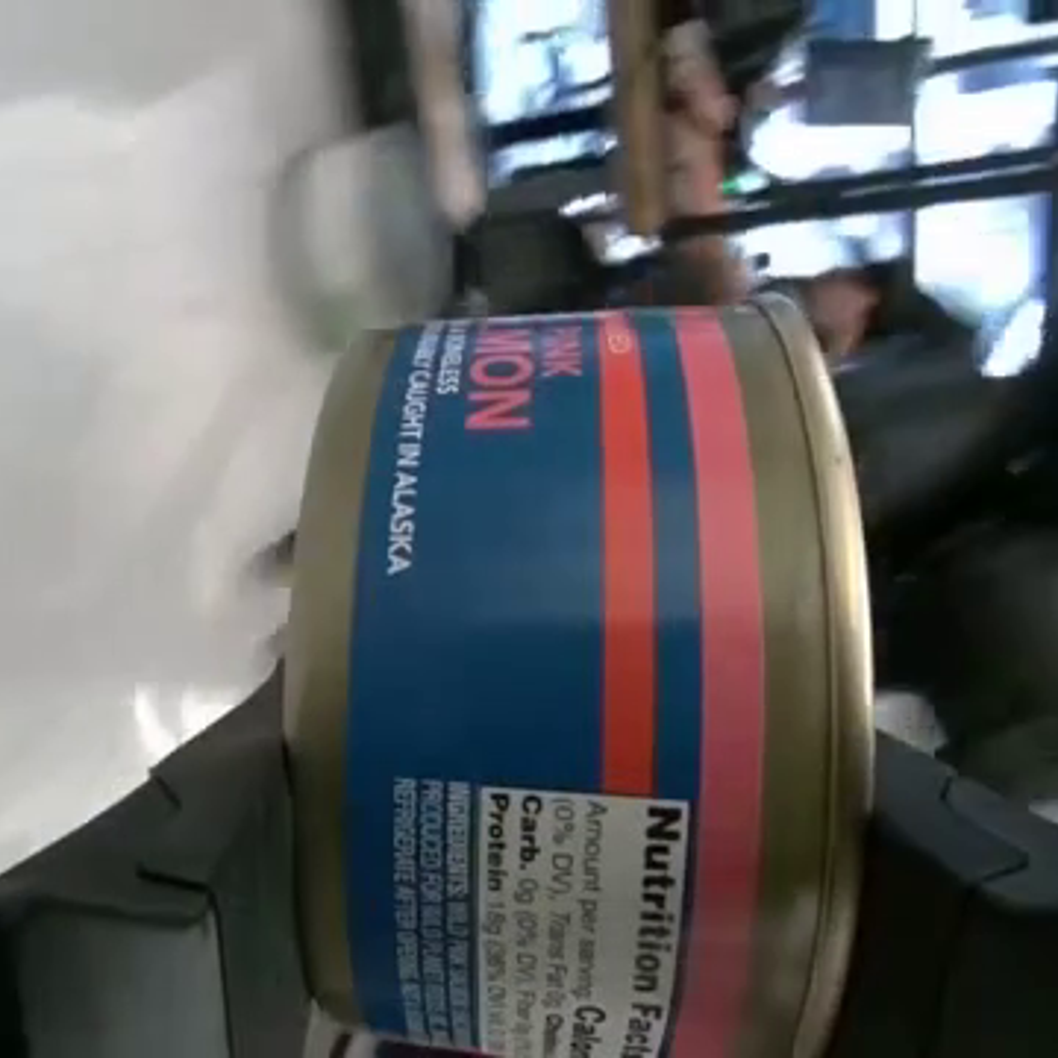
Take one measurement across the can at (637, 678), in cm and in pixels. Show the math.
True size ≈ 4.5 cm
Edges: (288, 688), (867, 673)
Size in pixels = sqrt((867 - 288)^2 + (688 - 673)^2) = 579 px
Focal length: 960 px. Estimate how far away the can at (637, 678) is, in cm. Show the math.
Depth = focal length * true size / size in pixels = 960 * 4.5 / 579 = 7.5 cm
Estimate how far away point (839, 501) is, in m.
0.076
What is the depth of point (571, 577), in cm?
7.5
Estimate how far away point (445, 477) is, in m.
0.080
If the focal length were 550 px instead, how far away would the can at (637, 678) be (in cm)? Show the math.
Depth = focal length * true size / size in pixels = 550 * 4.5 / 579 = 4.3 cm
